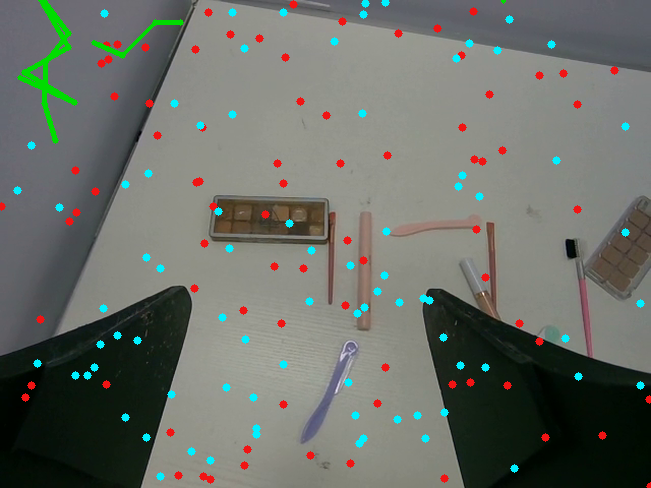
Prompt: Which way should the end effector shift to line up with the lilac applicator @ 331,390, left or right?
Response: Right

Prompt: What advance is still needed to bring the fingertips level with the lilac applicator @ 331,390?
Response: 5.6 centimeters

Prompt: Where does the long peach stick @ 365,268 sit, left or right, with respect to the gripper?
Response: Right

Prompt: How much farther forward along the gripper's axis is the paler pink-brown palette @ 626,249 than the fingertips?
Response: 19.7 centimeters

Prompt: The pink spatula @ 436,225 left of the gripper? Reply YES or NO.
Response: NO

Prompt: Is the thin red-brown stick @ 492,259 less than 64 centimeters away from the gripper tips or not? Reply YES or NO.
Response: YES

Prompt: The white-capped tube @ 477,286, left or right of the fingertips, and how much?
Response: Right by 16.9 centimeters

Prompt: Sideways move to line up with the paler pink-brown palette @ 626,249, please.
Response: Right by 34.1 centimeters

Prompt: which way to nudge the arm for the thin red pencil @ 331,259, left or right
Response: Right

